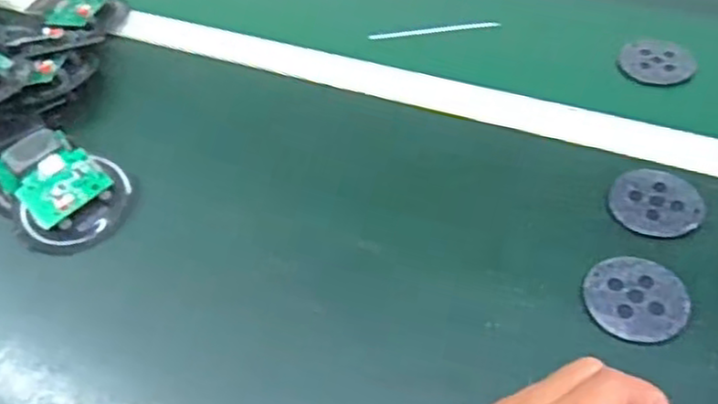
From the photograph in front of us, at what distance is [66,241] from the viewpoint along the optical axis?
51.0cm

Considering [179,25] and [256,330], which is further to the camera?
[179,25]

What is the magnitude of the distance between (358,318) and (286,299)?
0.178 feet

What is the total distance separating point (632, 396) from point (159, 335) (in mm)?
302

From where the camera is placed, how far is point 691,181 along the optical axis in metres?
0.48

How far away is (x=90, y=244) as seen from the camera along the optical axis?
50.9 centimetres

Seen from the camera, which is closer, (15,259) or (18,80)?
(15,259)

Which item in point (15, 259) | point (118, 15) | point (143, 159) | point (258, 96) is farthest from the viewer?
point (118, 15)

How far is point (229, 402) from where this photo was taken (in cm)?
42.0

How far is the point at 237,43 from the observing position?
2.318ft

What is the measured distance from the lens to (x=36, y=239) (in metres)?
0.51

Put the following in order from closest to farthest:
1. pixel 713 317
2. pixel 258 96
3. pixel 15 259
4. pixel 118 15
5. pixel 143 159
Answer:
pixel 713 317, pixel 15 259, pixel 143 159, pixel 258 96, pixel 118 15

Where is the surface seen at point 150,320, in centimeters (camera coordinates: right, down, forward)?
(-14.6, 8.3, 46.1)

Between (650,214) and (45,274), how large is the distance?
1.464 feet

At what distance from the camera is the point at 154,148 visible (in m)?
0.57

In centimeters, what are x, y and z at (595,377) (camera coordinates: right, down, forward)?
(10.8, 8.0, 30.4)

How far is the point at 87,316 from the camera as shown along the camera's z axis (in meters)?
0.47

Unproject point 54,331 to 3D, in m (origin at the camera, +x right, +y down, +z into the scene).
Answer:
(-0.215, 0.091, 0.464)

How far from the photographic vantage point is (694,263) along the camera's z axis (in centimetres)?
44.1

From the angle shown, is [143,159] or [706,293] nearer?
[706,293]

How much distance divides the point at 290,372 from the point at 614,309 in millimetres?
211

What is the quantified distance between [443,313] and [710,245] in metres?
0.19

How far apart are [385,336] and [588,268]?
14.5cm
